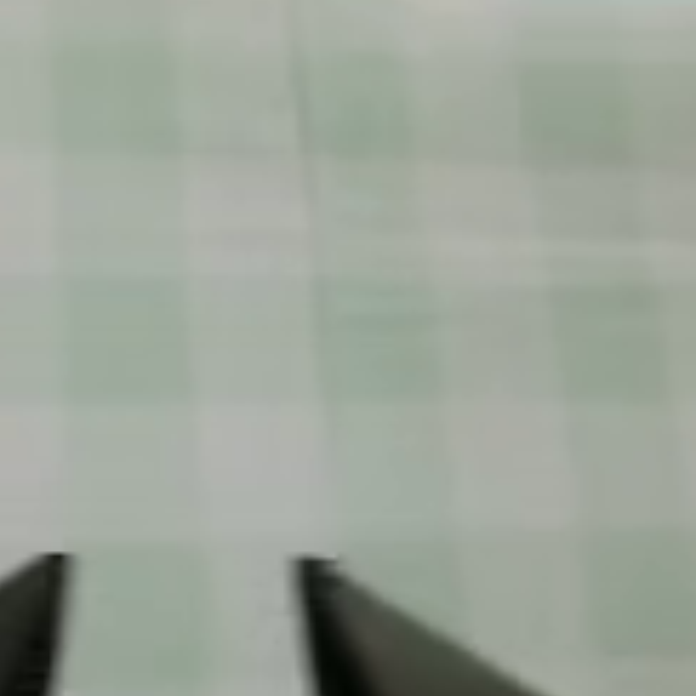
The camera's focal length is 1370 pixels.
Camera distance of the spot at pixel x=436, y=65? No need to be exact.
Answer: Roughly 46 centimeters from the viewpoint.
What distance is the spot at pixel x=116, y=550 from the camera at? No need to be exact.
Answer: It's roughly 38 centimeters from the lens.
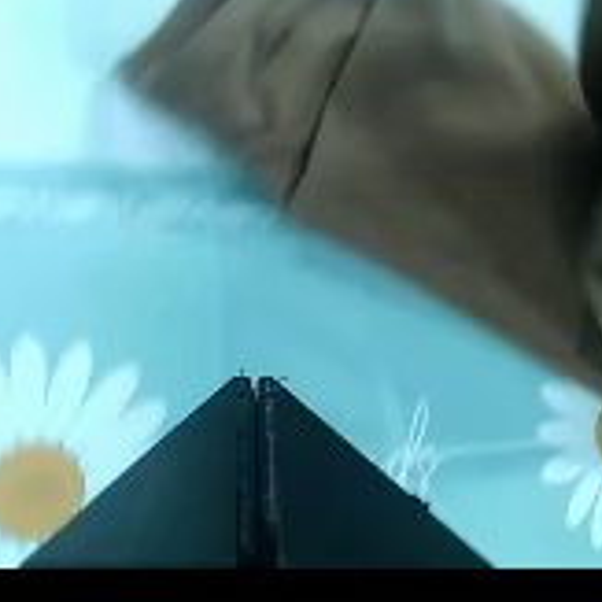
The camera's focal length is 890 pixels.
Camera distance of the spot at pixel x=301, y=345? No need to be exact.
Answer: Roughly 39 centimeters from the viewpoint.
What distance is the spot at pixel x=371, y=112 from the camera at? No need to be exact.
Answer: It's roughly 43 centimeters from the lens.
